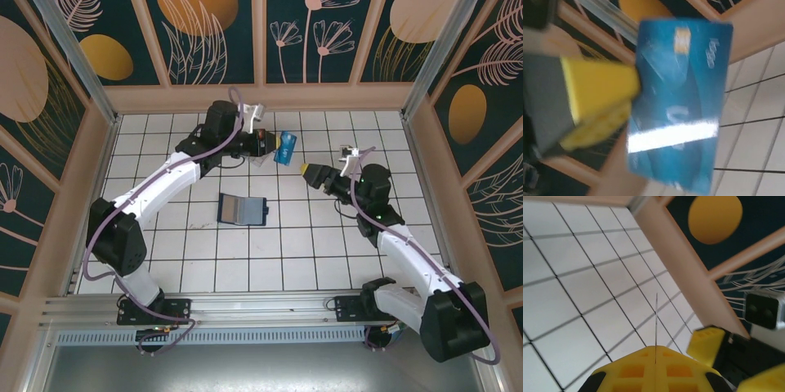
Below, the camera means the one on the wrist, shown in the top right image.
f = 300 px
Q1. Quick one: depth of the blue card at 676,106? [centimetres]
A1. 15.2 cm

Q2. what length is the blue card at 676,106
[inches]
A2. 3.4 in

